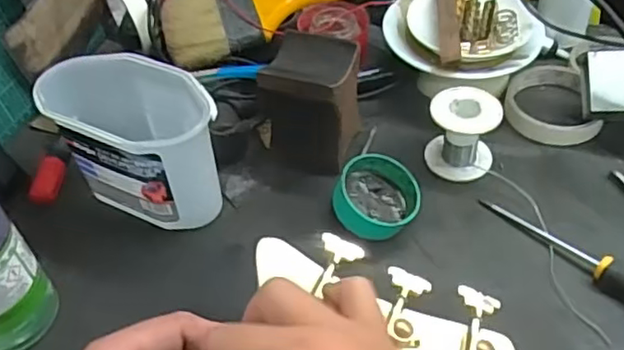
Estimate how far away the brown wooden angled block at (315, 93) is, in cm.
50.4
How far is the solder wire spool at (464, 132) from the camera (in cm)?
49.5
